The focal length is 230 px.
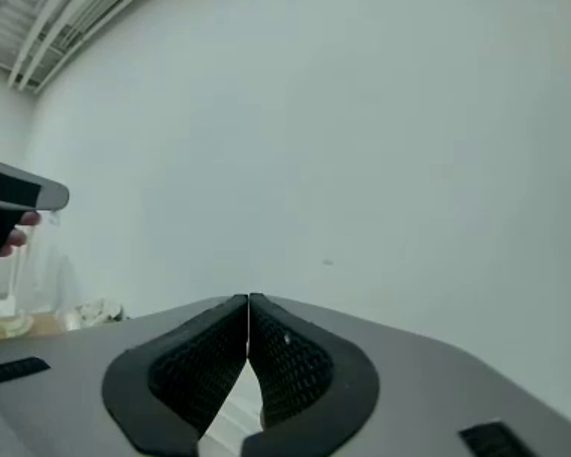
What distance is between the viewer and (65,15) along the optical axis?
29.20 inches

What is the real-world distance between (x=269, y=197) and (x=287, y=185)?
5.4 centimetres

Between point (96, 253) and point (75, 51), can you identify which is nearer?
point (96, 253)

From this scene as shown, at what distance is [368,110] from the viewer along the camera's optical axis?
18.66 inches

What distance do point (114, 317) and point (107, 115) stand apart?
0.978 metres

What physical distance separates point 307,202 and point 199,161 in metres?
0.354

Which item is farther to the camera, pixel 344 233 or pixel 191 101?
pixel 191 101

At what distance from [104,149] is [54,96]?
1583mm

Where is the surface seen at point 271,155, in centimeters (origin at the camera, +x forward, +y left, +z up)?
(55.1, 3.3, 18.2)

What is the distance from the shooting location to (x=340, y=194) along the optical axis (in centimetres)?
49.9

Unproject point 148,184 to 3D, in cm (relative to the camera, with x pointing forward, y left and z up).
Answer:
(70.4, 48.8, 14.7)

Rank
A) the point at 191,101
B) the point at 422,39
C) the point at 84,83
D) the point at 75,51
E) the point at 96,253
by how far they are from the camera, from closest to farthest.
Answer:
the point at 422,39 < the point at 191,101 < the point at 96,253 < the point at 84,83 < the point at 75,51

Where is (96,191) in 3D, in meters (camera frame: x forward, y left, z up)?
(0.829, 0.874, 0.142)

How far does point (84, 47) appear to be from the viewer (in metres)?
1.099

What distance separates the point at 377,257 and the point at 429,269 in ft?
0.348

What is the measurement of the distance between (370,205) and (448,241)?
0.574 ft

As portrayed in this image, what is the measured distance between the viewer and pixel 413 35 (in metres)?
0.428

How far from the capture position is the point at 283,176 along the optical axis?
541 mm

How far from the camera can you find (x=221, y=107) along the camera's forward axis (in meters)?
0.607

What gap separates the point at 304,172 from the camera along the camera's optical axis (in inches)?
20.62

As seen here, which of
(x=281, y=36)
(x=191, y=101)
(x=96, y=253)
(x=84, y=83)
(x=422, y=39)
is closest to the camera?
(x=422, y=39)

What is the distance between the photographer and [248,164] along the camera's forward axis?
572 mm

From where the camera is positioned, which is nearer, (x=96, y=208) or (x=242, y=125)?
(x=242, y=125)
